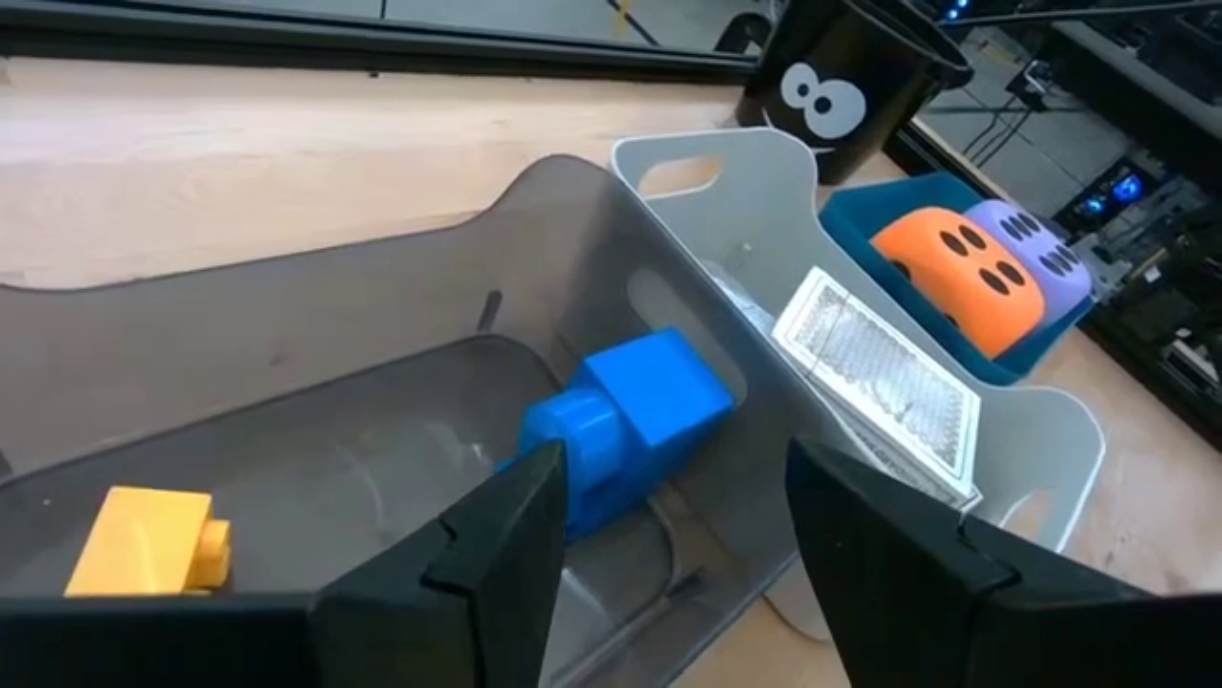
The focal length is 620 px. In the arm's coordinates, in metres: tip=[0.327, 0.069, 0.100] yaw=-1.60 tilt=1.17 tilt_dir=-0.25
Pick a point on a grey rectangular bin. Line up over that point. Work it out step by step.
Grey rectangular bin: pixel (363, 383)
Where the gripper would land: (478, 648)
Gap right in the image ≈ -0.055 m
Gap up in the image ≈ 0.080 m
Image right, in the arm's axes = (cos(yaw), sin(yaw)) = (cos(-1.60), sin(-1.60)) = (-0.029, -1.000)
Image up, in the arm's axes = (-sin(yaw), cos(yaw)) = (1.000, -0.029)
Move = gap right × image right + gap up × image up = -0.055 × (-0.029, -1.000) + 0.080 × (1.000, -0.029) = (0.082, 0.053) m
New position = tip + move = (0.327, 0.069) + (0.082, 0.053) = (0.409, 0.122) m
Length of the move = √(0.082² + 0.053²) = 0.098 m
Lined up already (within 0.02 m)? 0.098 ≥ 0.02, so no
